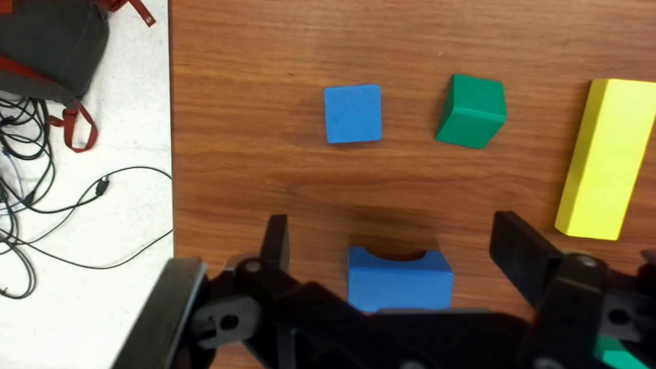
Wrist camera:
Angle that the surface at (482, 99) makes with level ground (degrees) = 45
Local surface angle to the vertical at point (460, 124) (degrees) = 44
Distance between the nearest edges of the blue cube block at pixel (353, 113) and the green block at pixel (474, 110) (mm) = 37
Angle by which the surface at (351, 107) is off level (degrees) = 3
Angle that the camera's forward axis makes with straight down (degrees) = 16
